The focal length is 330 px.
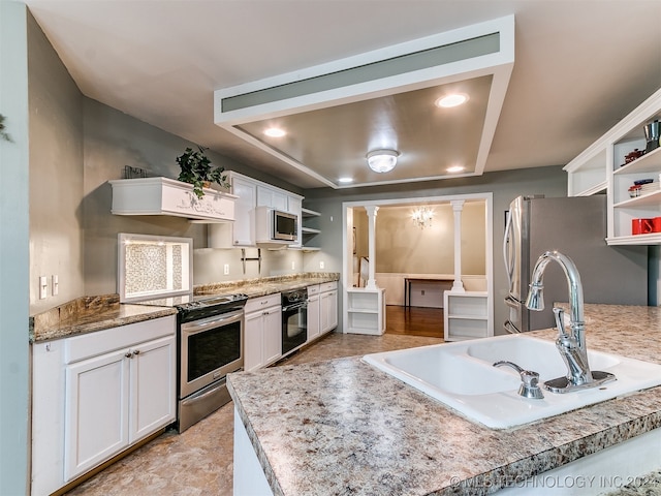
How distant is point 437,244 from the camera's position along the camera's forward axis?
26.5 ft

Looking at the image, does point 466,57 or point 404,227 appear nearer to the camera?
point 466,57

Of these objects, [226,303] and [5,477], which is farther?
[226,303]

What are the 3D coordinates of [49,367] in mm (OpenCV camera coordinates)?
(-1404, 595, 1635)

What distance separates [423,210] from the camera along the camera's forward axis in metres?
7.92

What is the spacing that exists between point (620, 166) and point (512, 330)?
1.72 m

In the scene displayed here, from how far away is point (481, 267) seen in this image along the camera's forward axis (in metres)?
7.59

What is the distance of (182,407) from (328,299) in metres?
2.93

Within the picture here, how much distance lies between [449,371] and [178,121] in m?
2.87

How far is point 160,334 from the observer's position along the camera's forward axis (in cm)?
224

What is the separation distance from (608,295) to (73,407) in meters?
3.81

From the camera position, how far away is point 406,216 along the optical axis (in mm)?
8305

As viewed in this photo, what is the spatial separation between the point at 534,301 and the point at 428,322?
17.6ft

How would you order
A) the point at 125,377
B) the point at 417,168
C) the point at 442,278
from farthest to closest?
1. the point at 442,278
2. the point at 417,168
3. the point at 125,377

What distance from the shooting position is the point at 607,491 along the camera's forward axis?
754 millimetres

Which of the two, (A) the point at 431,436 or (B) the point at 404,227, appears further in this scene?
(B) the point at 404,227

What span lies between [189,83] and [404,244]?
22.4ft

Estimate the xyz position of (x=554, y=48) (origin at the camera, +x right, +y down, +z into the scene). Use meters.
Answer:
(1.25, -1.12, 1.83)

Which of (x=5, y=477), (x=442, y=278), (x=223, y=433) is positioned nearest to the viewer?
(x=5, y=477)

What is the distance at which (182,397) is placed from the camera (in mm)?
2400

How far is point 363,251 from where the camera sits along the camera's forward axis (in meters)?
8.44

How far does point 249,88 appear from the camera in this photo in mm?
2219

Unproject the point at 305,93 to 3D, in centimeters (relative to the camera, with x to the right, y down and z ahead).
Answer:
(-16, -98, 208)
